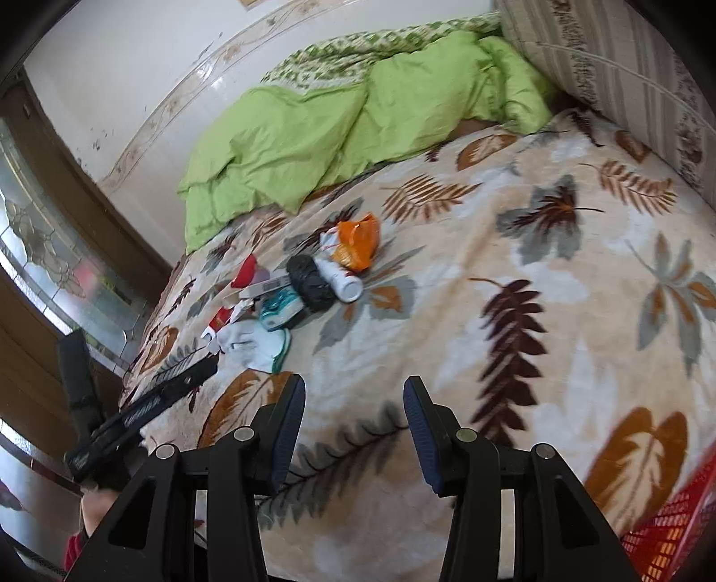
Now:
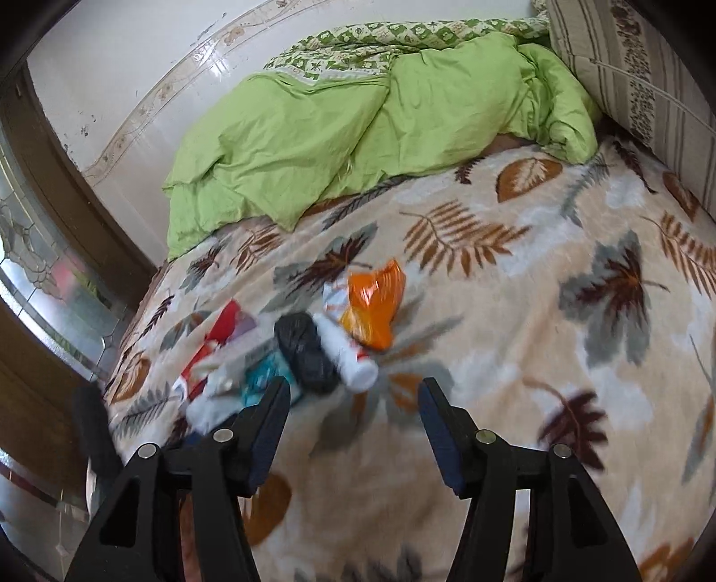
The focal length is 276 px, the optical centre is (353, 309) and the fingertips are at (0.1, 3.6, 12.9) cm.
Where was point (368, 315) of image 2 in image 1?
[352, 247]
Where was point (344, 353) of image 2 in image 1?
[336, 275]
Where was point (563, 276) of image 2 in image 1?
[500, 210]
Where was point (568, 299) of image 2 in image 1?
[506, 224]
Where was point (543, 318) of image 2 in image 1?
[482, 237]
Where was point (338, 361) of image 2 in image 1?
[332, 281]
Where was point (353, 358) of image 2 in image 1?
[343, 276]
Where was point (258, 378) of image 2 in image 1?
[273, 304]
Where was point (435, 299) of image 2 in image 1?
[403, 239]
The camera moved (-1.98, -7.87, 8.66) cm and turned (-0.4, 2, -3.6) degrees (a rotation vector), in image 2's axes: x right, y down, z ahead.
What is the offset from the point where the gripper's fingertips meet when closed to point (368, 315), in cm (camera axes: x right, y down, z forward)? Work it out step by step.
Match in image 1: (352, 247)
Lens distortion: small
Corrected for the turn = (352, 247) rotated by (0.4, -2, 3.6) degrees = (346, 245)
Disparity in y = 245 - 315 = -70 px
Pixels from centre = 245 - 309 = -64 px
Depth = (focal length × move down - pixels from centre × move ahead) / disparity = (276 × (-7.87) - (-64) × 8.66) / (-70) = (-2172.12 - (-554.24)) / (-70) = -1617.88 / (-70) = 23.1 cm
Right of the camera = (x - centre x) × depth / focal length = (368 - 353) × 23.1 / 276 = 1.3 cm
Down from the camera = (y - centre y) × depth / focal length = (315 - 309) × 23.1 / 276 = 0.5 cm
From the fingertips = (right, down, depth) - fingertips = (1.3, 0.5, 23.1) - (0.1, 3.6, 12.9) = (1.2, -3.1, 10.2) cm
Between the fingers? no
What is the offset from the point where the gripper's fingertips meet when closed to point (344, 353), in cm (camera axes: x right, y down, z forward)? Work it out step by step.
Match in image 1: (336, 275)
Lens distortion: small
Corrected for the turn = (336, 275) rotated by (0.4, -2, 3.6) degrees = (329, 272)
Disparity in y = 272 - 353 = -81 px
Pixels from centre = 272 - 309 = -37 px
Depth = (focal length × move down - pixels from centre × move ahead) / disparity = (276 × (-7.87) - (-37) × 8.66) / (-81) = (-2172.12 - (-320.42)) / (-81) = -1851.7 / (-81) = 22.9 cm
Right of the camera = (x - centre x) × depth / focal length = (344 - 353) × 22.9 / 276 = -0.7 cm
Down from the camera = (y - centre y) × depth / focal length = (353 - 309) × 22.9 / 276 = 3.7 cm
From the fingertips = (right, down, depth) - fingertips = (-0.7, 3.7, 22.9) - (0.1, 3.6, 12.9) = (-0.8, 0.1, 10.0) cm
Between the fingers? no
